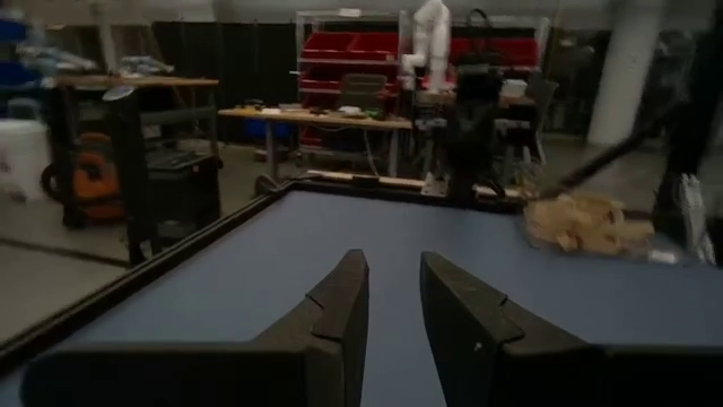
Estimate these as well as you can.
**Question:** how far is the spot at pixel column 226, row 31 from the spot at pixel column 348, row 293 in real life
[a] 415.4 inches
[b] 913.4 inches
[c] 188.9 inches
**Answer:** c

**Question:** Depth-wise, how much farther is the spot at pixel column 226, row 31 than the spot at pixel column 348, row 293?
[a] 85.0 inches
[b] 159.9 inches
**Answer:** b

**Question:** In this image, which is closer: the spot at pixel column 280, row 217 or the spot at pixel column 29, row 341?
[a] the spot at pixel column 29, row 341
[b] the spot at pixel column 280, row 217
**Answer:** a

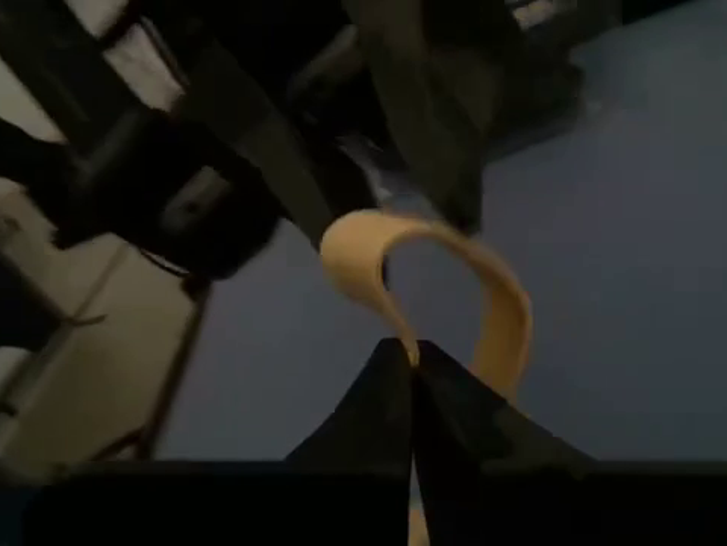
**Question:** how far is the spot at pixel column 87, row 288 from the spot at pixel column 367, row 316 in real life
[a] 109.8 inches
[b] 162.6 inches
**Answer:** a

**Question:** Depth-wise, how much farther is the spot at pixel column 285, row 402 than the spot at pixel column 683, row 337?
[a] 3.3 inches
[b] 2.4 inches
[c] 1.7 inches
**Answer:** b

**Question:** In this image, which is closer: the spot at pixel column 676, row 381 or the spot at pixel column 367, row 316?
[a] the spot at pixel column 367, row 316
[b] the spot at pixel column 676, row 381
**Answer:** b

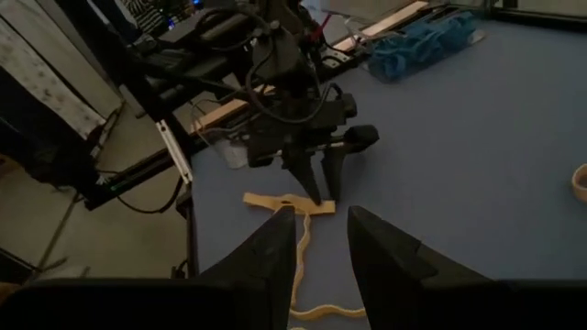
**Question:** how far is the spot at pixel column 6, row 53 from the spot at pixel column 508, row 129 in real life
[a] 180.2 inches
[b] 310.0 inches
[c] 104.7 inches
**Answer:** a

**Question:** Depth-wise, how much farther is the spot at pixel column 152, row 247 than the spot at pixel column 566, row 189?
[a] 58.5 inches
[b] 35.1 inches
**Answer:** a

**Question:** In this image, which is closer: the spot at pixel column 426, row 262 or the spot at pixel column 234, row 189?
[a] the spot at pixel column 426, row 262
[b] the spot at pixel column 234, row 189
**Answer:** a

